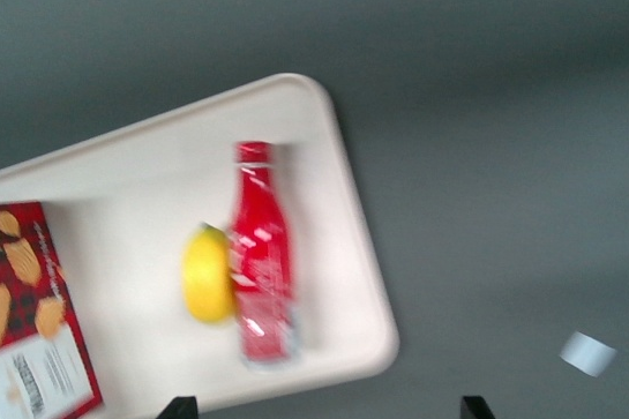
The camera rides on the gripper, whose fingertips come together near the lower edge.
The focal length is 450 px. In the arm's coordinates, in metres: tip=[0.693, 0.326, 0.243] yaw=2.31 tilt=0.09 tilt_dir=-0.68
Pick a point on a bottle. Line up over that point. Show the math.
Bottle: at (260, 270)
Where the gripper would land: (368, 272)
Gap right in the image ≈ -0.084 m
Gap up in the image ≈ 0.010 m
Image right, in the arm's axes = (cos(yaw), sin(yaw)) = (cos(2.31), sin(2.31)) = (-0.674, 0.739)
Image up, in the arm's axes = (-sin(yaw), cos(yaw)) = (-0.739, -0.674)
Move = gap right × image right + gap up × image up = -0.084 × (-0.674, 0.739) + 0.010 × (-0.739, -0.674) = (0.049, -0.069) m
Target = tip + move = (0.693, 0.326) + (0.049, -0.069) = (0.742, 0.257) m
Length of the move = √(0.049² + (-0.069)²) = 0.085 m
Already lined up (within 0.02 m)? 0.085 ≥ 0.02, so no
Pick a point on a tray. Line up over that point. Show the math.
Tray: at (366, 263)
Where the gripper would land: (368, 272)
Gap right in the image ≈ -0.002 m
Gap up in the image ≈ 0.008 m
Image right, in the arm's axes = (cos(yaw), sin(yaw)) = (cos(2.31), sin(2.31)) = (-0.674, 0.739)
Image up, in the arm's axes = (-sin(yaw), cos(yaw)) = (-0.739, -0.674)
Move = gap right × image right + gap up × image up = -0.002 × (-0.674, 0.739) + 0.008 × (-0.739, -0.674) = (-0.005, -0.007) m
Target = tip + move = (0.693, 0.326) + (-0.005, -0.007) = (0.688, 0.319) m
Length of the move = √((-0.005)² + (-0.007)²) = 0.009 m
Already lined up (within 0.02 m)? 0.009 < 0.02, so yes
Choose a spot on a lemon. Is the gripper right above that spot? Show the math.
Lemon: at (208, 274)
Where the gripper would land: (368, 272)
Gap right in the image ≈ -0.128 m
Gap up in the image ≈ 0.008 m
Image right, in the arm's axes = (cos(yaw), sin(yaw)) = (cos(2.31), sin(2.31)) = (-0.674, 0.739)
Image up, in the arm's axes = (-sin(yaw), cos(yaw)) = (-0.739, -0.674)
Move = gap right × image right + gap up × image up = -0.128 × (-0.674, 0.739) + 0.008 × (-0.739, -0.674) = (0.080, -0.100) m
Target = tip + move = (0.693, 0.326) + (0.080, -0.100) = (0.773, 0.226) m
Length of the move = √(0.080² + (-0.100)²) = 0.128 m
Lined up (within 0.02 m)? 0.128 ≥ 0.02, so no
